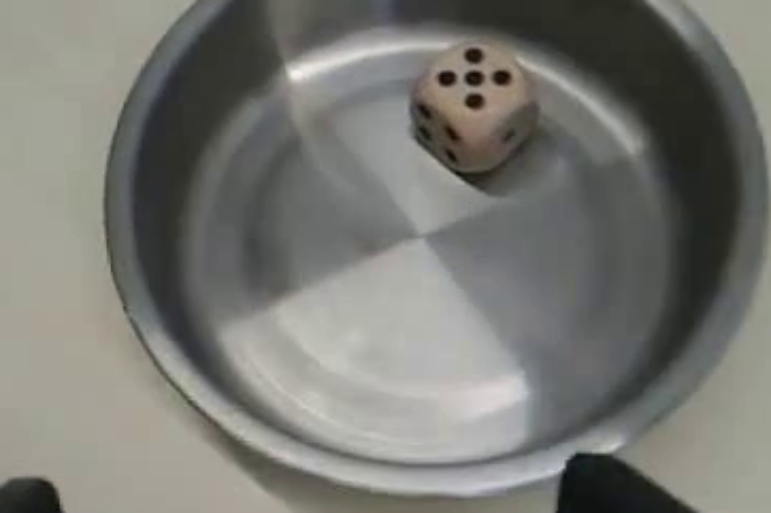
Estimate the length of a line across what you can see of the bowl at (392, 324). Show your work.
Physical size ~ 17.7 cm
Edges: (108, 189), (766, 215)
Apparent size = sqrt((766 - 108)**2 + (215 - 189)**2) = 659 px
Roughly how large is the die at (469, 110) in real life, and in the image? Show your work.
Physical size ~ 3.7 cm
Edges: (430, 150), (519, 61)
Apparent size = sqrt((519 - 430)**2 + (150 - 61)**2) = 126 px
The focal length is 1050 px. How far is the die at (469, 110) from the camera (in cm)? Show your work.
Depth = focal length * physical size / apparent size = 1050 * 3.7 / 126 = 30.8 cm
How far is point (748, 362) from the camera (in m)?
0.301
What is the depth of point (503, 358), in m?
0.311
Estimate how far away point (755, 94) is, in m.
0.334
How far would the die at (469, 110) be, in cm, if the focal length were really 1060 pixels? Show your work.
Depth = focal length * physical size / apparent size = 1060 * 3.7 / 126 = 31.1 cm
